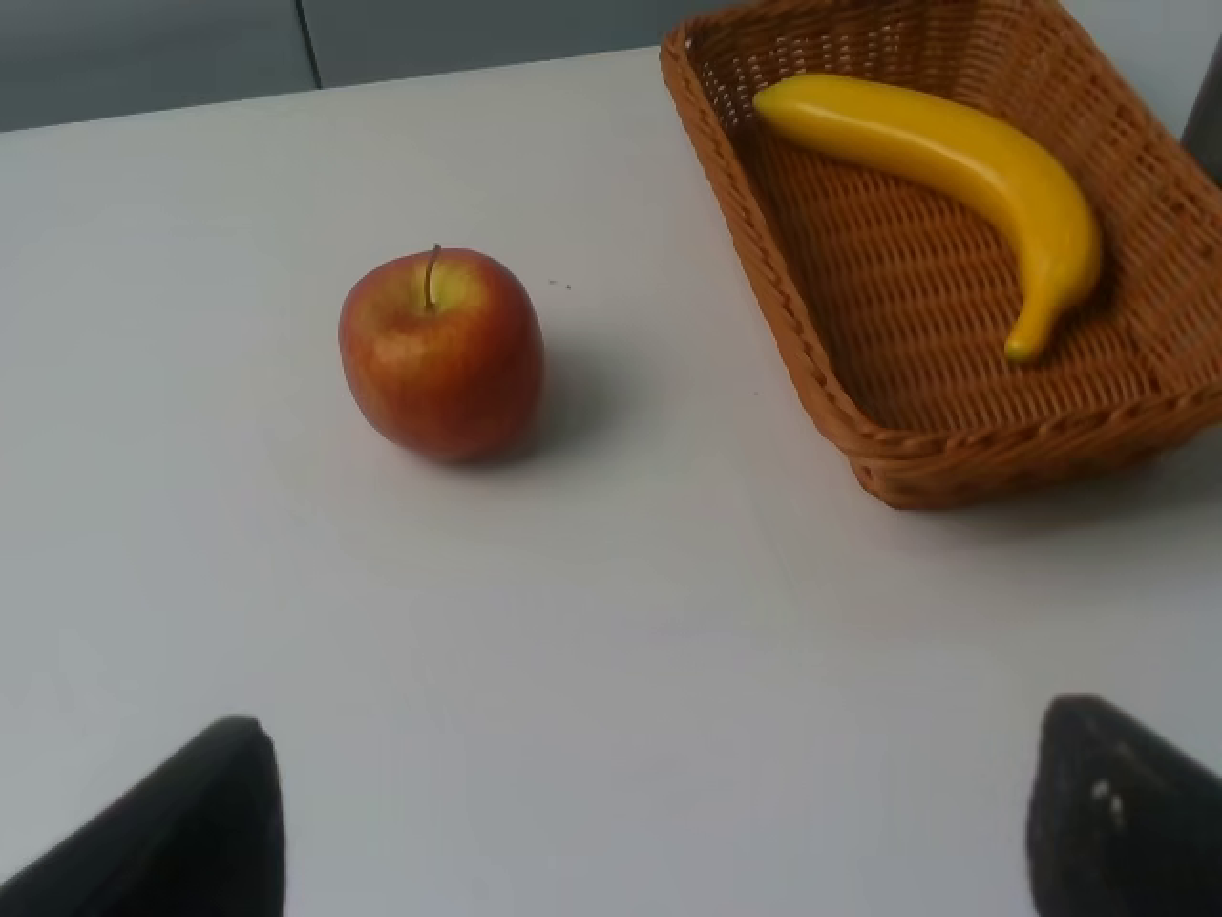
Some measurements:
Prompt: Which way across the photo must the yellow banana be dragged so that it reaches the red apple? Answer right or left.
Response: Left.

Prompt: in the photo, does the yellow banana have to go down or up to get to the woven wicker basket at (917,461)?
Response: Down.

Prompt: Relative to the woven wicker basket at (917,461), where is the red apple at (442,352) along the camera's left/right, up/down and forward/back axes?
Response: 161 millimeters left, 39 millimeters up, 33 millimeters forward.

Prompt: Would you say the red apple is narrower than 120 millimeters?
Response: Yes.

